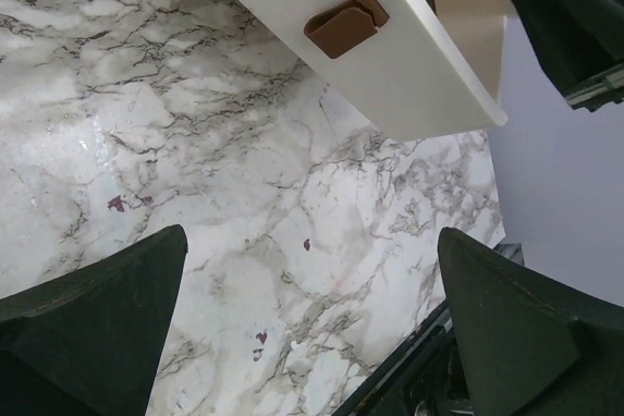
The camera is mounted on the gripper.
Relative to my fingers, the marble is on my left.
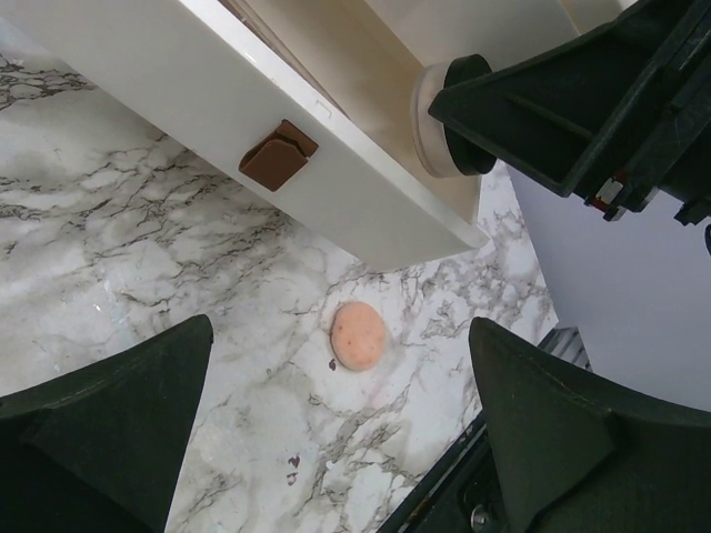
Relative to my fingers, the drawer seen at 213,71 is on my left.
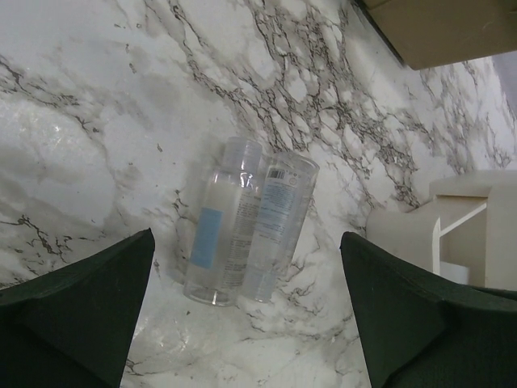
Relative to my fingers, the whitish bottle seen at 216,270 is on my left.
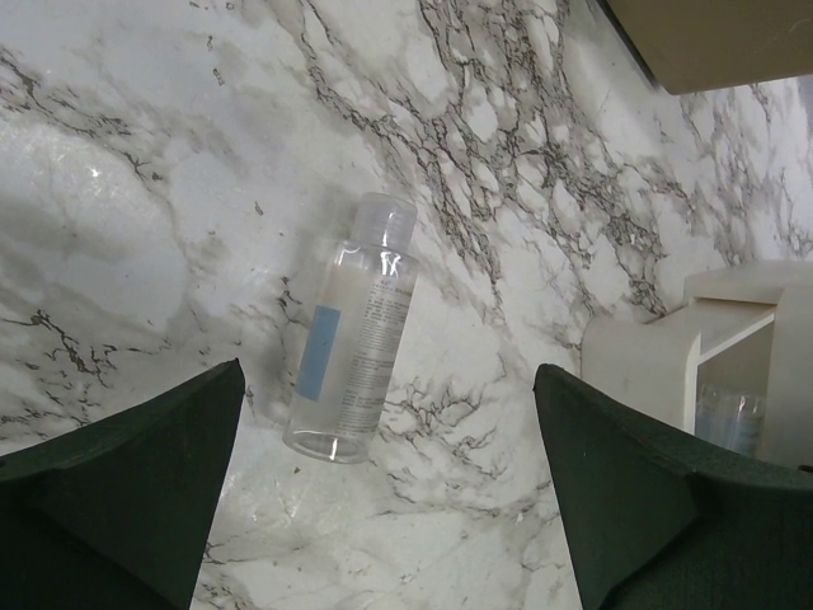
Relative to my fingers, the whitish bottle is on my left.
